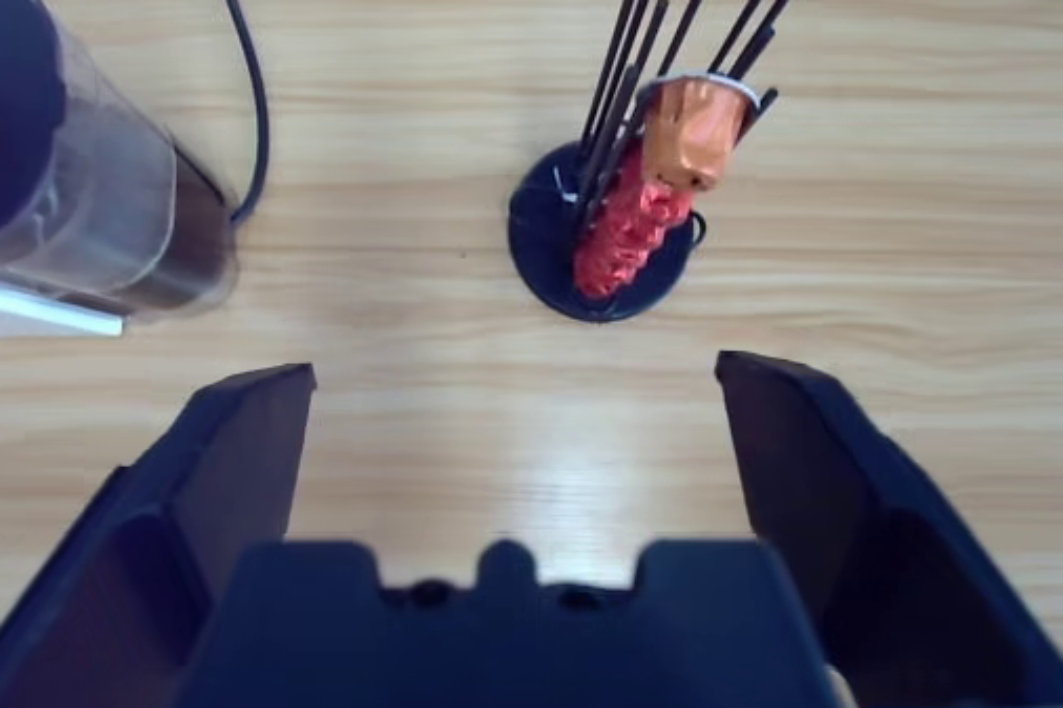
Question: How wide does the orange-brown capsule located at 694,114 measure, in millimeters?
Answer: I'd say 27 millimeters.

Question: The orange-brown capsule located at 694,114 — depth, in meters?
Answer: Around 0.177 meters.

